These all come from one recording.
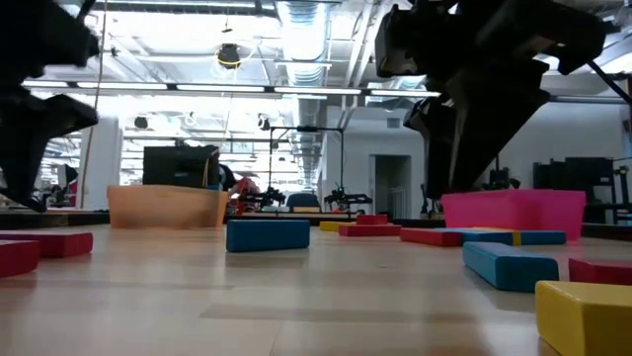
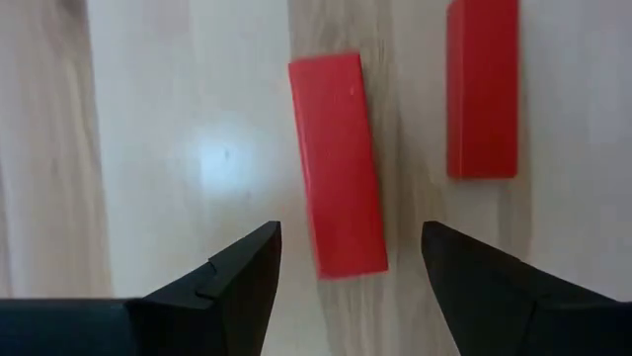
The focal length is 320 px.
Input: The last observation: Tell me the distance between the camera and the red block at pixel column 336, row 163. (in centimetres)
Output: 12.4 centimeters.
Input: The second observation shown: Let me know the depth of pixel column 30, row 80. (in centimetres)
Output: 13.8 centimeters.
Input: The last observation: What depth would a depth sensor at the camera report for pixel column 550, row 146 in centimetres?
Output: 14.9 centimeters.
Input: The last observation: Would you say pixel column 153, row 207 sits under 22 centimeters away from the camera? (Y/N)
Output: Y.
